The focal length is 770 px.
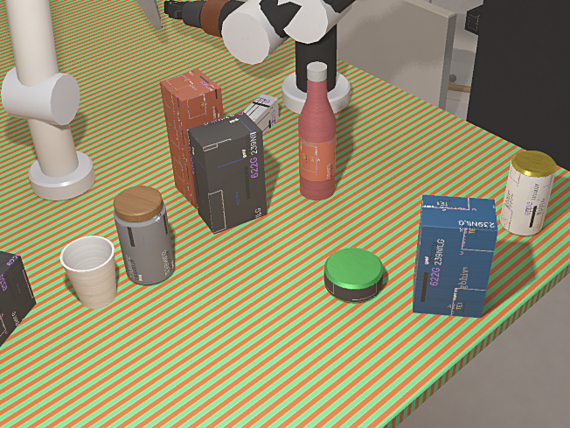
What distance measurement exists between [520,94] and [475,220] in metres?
1.36

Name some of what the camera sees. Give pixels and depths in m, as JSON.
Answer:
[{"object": "can", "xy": [353, 275], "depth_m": 1.077}, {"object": "jar", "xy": [143, 235], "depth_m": 1.059}, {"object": "box", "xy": [454, 255], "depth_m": 0.987}]

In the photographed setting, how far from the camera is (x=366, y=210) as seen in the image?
124.2cm

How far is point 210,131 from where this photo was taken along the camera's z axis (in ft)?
3.73

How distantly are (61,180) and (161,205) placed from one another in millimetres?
286

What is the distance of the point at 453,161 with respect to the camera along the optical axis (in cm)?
134.0

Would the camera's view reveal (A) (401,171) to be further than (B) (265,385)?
Yes

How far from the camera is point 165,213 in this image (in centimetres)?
107.7

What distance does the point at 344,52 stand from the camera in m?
2.62

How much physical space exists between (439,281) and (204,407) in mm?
348

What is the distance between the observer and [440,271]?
3.310ft

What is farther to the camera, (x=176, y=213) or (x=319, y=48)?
(x=319, y=48)

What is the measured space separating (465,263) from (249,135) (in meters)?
0.37

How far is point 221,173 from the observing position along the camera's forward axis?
114.5 centimetres

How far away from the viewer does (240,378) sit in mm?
988

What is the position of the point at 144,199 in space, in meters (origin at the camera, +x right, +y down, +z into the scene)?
(-0.193, -0.019, 1.062)

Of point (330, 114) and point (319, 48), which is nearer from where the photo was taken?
point (330, 114)

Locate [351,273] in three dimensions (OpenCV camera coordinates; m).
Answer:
(0.093, 0.084, 1.080)
